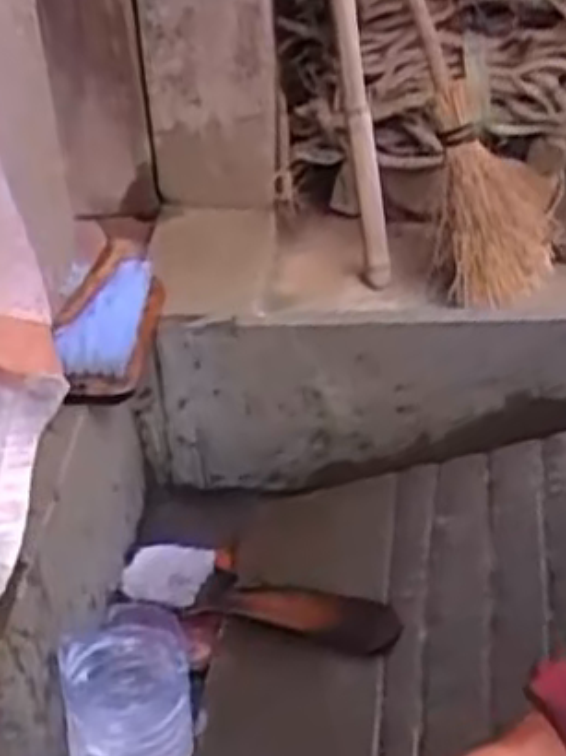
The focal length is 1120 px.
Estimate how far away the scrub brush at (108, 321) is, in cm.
74.4
